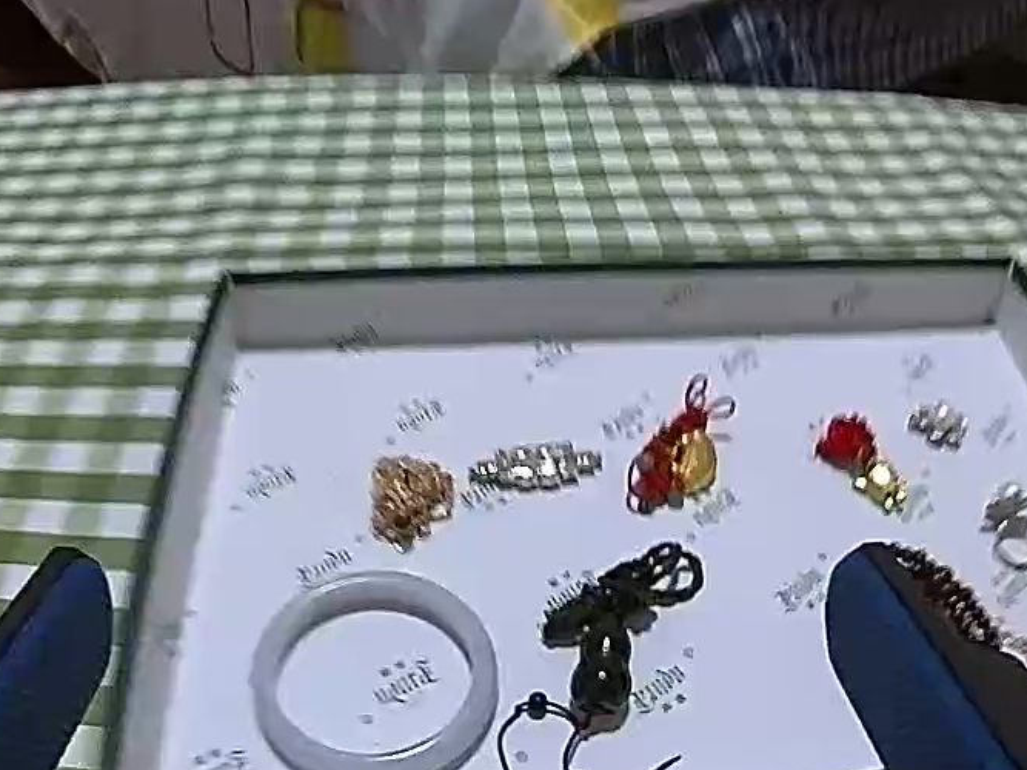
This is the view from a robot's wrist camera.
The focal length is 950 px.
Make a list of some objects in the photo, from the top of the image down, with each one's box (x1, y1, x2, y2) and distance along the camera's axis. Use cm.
- red gold pendant: [628, 376, 734, 514], 30.8 cm
- red gold pendant: [815, 414, 910, 516], 31.2 cm
- gold brooch: [371, 457, 456, 551], 29.9 cm

